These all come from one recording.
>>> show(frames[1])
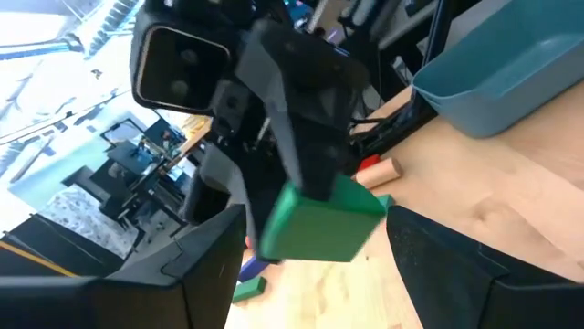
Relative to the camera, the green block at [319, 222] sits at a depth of 10.1 centimetres.
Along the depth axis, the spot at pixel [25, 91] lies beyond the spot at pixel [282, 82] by 362.9 centimetres.
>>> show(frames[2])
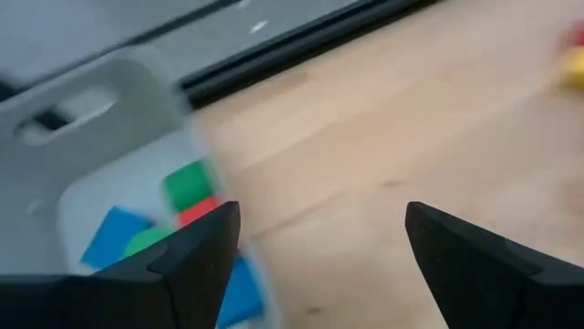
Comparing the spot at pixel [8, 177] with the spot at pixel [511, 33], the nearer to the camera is the spot at pixel [8, 177].
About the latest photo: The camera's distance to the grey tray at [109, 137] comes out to 21.0 centimetres.
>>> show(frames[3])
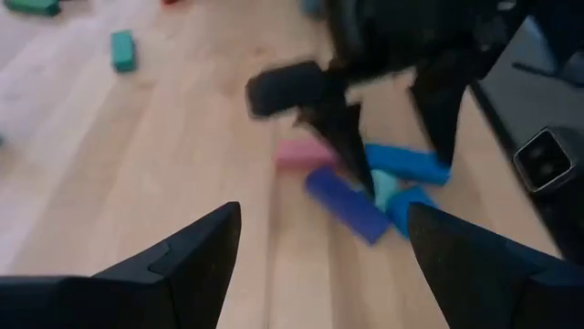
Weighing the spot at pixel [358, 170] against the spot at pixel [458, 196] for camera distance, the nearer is the spot at pixel [358, 170].
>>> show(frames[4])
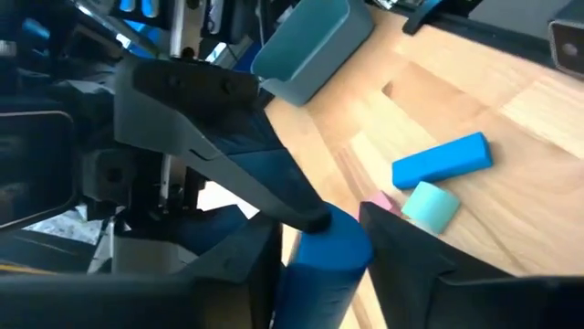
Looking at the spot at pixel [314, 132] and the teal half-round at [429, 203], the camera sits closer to the teal half-round at [429, 203].
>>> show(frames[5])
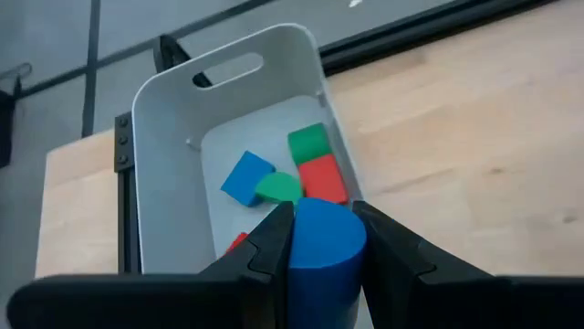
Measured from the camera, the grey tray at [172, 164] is 23.0 centimetres away.
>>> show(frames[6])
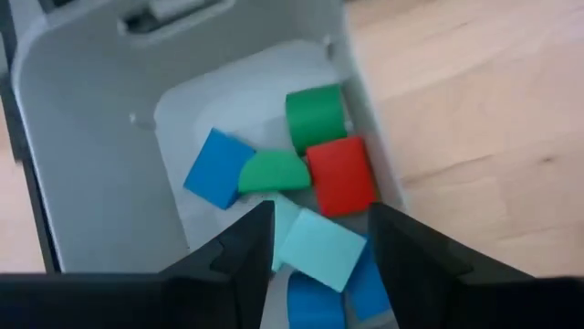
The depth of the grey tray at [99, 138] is 15.3 centimetres.
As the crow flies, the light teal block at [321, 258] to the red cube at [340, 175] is 4.2 centimetres.
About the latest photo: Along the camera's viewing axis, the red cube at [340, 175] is 15.0 centimetres out.
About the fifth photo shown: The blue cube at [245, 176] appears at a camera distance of 23.5 centimetres.
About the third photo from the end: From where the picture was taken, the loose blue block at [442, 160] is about 23.6 centimetres away.
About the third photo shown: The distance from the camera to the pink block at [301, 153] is 27.6 centimetres.
